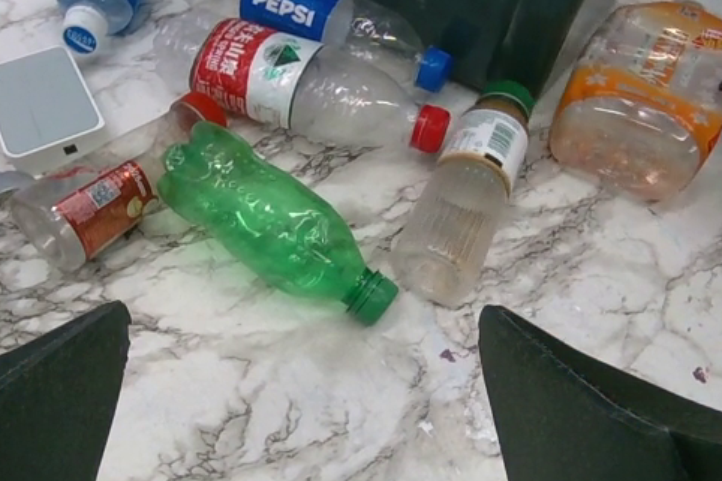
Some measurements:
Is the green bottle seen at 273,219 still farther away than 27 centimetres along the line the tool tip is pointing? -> No
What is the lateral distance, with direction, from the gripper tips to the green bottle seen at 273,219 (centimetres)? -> Around 2.6 centimetres to the left.
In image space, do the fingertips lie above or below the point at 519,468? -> In the picture, the fingertips are above the point at 519,468.
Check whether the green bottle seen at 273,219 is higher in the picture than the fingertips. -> Yes.
